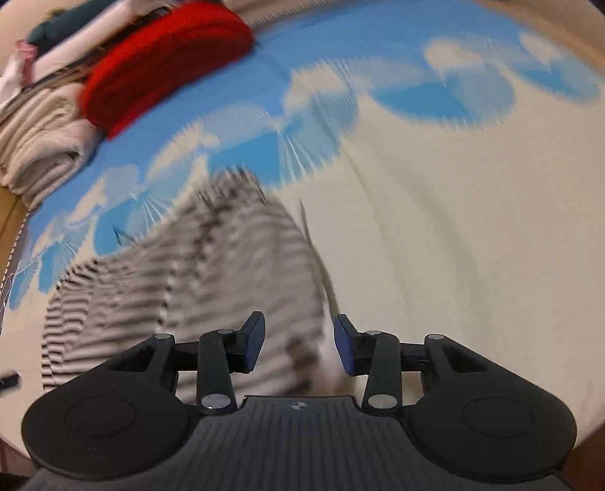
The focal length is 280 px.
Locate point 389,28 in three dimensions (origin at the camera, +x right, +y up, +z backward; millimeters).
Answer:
(227, 571, -522)

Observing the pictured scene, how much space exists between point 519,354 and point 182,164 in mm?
546

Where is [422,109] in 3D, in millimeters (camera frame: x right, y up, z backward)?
(171, 202, -331)

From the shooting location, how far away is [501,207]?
0.23m

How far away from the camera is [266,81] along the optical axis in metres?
0.53

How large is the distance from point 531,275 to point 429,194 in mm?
131

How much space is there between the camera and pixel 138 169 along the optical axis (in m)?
0.53

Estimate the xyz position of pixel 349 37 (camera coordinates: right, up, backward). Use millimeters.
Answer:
(125, 537, -544)

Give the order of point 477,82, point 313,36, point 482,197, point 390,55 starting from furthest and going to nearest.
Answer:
1. point 313,36
2. point 390,55
3. point 477,82
4. point 482,197

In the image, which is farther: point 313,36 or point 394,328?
point 313,36

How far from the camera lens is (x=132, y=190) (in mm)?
490

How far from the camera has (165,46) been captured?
0.55 m

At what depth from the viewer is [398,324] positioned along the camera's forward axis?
0.21m

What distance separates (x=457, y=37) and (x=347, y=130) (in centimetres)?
44.5

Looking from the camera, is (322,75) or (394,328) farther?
(322,75)

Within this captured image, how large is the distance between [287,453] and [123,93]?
0.94 m

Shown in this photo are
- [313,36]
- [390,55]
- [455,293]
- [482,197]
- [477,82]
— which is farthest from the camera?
[313,36]

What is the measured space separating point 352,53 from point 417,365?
62.2cm

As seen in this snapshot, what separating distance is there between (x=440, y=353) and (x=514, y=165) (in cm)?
29.2

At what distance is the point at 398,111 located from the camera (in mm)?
342

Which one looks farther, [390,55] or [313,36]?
[313,36]

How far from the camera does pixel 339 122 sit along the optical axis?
14.42 inches

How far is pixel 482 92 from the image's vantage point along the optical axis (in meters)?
0.32
